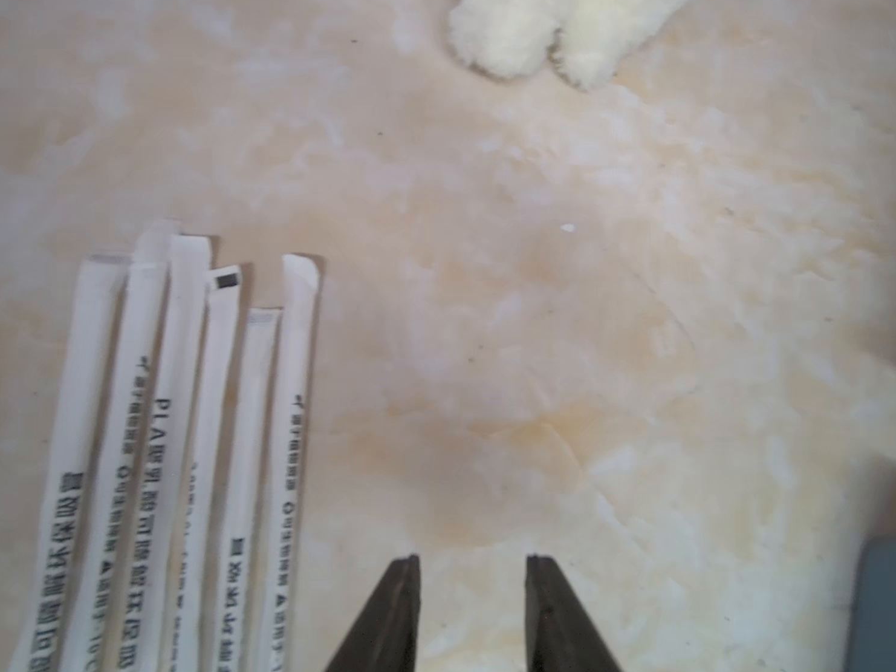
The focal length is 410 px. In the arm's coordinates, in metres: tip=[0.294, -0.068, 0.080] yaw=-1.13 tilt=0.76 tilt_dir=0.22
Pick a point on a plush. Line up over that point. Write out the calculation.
Plush: pixel (509, 27)
Going straight down, the gripper lands at: (433, 534)
Offset right in the image ~ 0.026 m
Offset up in the image ~ 0.200 m
Image right, in the arm's axes = (cos(yaw), sin(yaw)) = (cos(-1.13), sin(-1.13)) = (0.427, -0.904)
Image up, in the arm's axes = (-sin(yaw), cos(yaw)) = (0.904, 0.427)
Move = offset right * image right + offset up * image up = 0.026 * (0.427, -0.904) + 0.200 * (0.904, 0.427) = (0.192, 0.062) m
New position = tip + move = (0.294, -0.068) + (0.192, 0.062) = (0.486, -0.006) m
Length of the move = sqrt(0.192**2 + 0.062**2) = 0.202 m
Lined up already (within 0.02 m)? 0.202 >= 0.02, so no
